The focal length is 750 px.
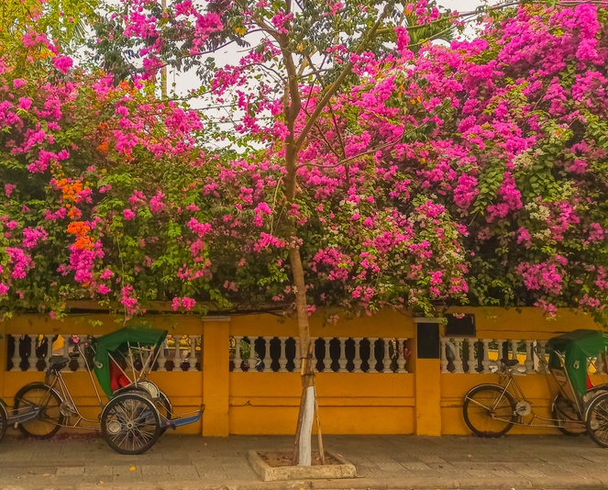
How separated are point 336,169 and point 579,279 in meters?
3.60

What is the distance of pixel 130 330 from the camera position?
9.79m

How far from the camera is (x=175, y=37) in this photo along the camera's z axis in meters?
8.78

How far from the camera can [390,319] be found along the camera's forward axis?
461 inches

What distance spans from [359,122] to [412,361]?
373 cm

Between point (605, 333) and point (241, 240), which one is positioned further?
point (605, 333)

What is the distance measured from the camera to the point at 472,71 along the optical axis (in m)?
11.6

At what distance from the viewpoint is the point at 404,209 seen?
10775mm

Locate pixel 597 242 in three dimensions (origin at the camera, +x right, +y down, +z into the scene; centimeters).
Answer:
(382, -3, 1017)

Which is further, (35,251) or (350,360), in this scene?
(350,360)

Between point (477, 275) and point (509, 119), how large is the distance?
2.24m

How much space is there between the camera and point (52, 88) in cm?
960

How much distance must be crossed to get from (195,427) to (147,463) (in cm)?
181

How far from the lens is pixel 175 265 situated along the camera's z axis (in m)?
9.02

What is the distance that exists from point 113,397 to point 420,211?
4.62 metres

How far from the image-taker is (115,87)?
9671 mm

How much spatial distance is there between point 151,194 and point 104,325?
2375 mm

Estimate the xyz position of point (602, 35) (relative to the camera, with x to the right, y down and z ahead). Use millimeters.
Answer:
(4251, -2990, 11136)

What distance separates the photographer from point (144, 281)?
374 inches

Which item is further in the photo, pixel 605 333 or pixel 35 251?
pixel 605 333

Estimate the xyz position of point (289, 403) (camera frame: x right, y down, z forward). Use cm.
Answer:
(-22, 236, 1128)
